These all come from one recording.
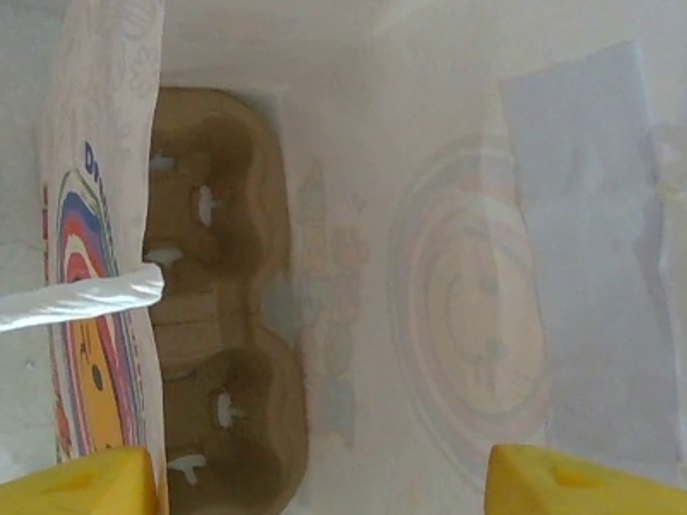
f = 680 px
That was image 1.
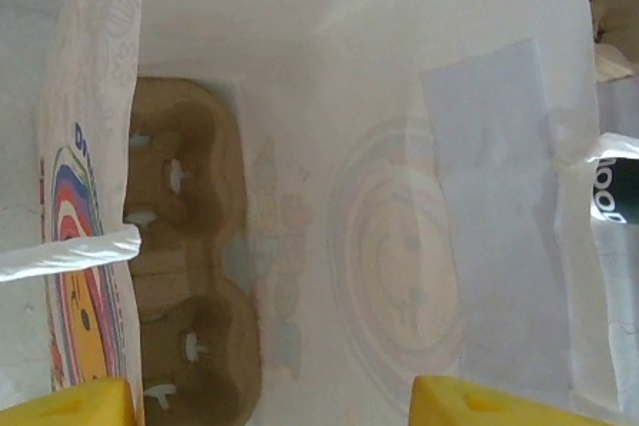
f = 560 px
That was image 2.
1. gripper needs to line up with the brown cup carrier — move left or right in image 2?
left
